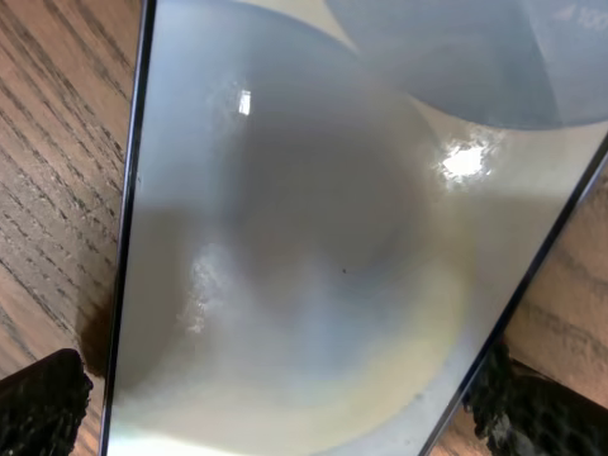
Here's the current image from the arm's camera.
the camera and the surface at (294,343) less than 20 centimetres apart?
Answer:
yep
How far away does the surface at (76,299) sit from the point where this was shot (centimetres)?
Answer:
9.0 centimetres
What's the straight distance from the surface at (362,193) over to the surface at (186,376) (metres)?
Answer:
0.057 metres
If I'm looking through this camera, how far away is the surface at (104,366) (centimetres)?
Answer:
9.7 centimetres
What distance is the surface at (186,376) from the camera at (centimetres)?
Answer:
9.2 centimetres
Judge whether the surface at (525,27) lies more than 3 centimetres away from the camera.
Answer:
yep
